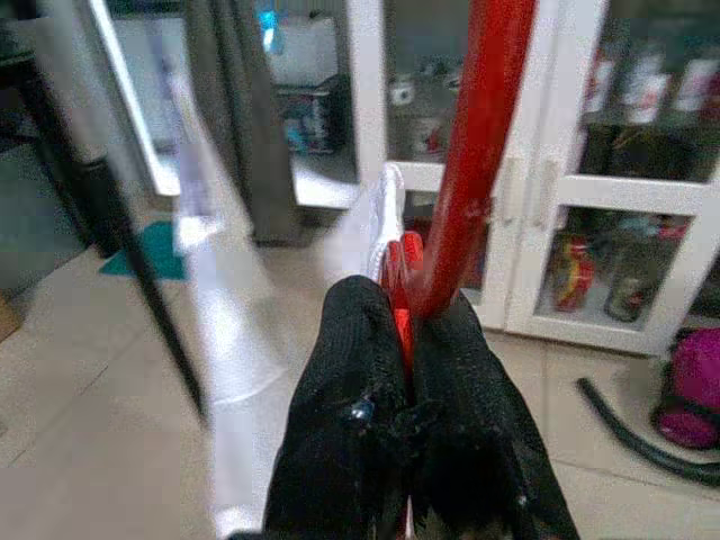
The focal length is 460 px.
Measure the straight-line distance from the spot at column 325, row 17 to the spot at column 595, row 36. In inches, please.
~29.7 in
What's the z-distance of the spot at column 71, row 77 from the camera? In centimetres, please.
~38.3 cm
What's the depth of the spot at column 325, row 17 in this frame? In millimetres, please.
~1219 mm
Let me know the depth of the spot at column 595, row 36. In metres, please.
~0.708 m
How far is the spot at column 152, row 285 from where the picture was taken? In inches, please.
~19.7 in
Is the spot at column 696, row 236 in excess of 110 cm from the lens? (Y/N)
N
